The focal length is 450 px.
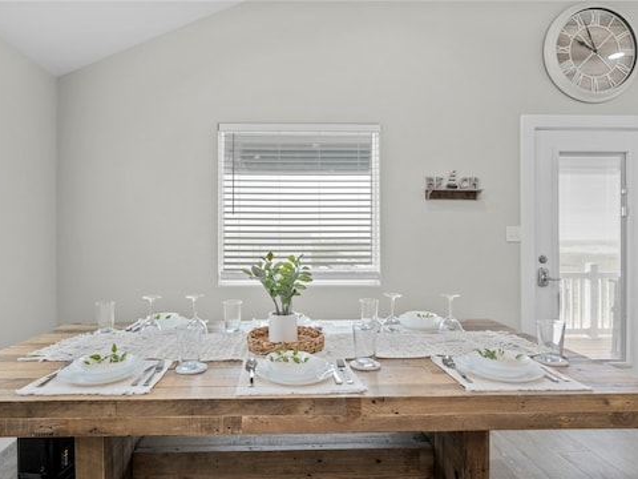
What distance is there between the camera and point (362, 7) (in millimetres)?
3120

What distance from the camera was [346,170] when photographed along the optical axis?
10.2 feet

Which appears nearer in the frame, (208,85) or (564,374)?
(564,374)

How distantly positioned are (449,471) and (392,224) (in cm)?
167

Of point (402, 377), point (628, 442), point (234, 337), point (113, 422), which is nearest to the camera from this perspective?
point (113, 422)

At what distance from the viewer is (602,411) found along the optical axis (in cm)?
133

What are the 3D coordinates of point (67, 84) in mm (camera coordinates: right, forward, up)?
(-1707, 2918, 1049)

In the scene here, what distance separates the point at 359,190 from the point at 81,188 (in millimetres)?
1900

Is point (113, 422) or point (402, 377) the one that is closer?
point (113, 422)

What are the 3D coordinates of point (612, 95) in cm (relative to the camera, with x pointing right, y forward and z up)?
(200, 327, 99)

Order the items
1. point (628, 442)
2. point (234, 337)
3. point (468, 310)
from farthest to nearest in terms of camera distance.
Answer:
1. point (468, 310)
2. point (628, 442)
3. point (234, 337)

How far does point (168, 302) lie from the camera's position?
3009mm

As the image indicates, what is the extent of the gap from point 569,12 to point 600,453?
9.16 ft

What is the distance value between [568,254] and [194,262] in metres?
2.62

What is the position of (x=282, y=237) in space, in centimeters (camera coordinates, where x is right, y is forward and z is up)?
(-26, 311, 1)

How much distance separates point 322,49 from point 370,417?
8.40ft

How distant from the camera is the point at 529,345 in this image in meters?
1.85

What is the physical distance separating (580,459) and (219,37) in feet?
10.8

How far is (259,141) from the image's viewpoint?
10.0 ft

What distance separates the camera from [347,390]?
4.24 ft

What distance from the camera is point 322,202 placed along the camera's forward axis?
3.13m

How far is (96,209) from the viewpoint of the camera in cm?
295

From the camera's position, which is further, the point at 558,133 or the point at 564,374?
the point at 558,133
